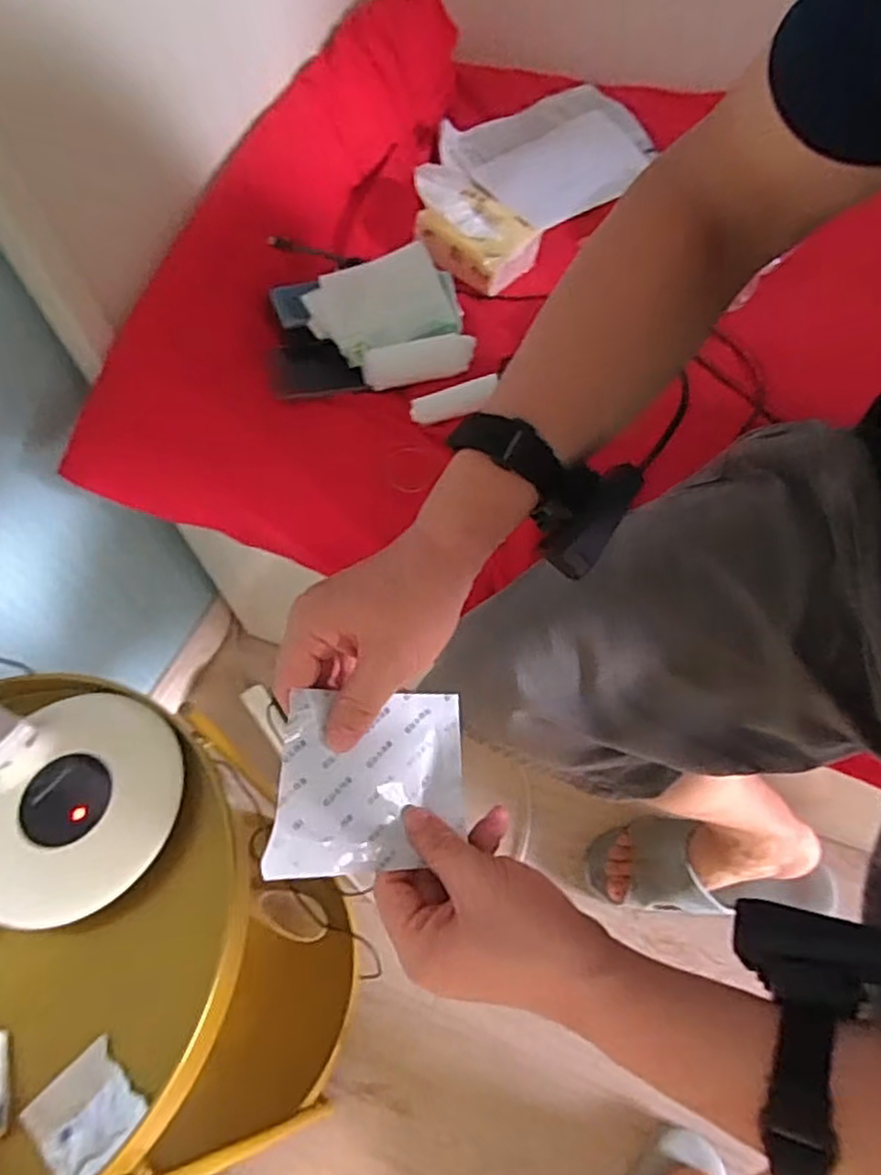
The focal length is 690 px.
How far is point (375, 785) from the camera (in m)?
0.39
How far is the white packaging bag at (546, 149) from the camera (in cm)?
93.8
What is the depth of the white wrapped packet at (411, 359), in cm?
75.0
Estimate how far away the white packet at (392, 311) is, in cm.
74.2
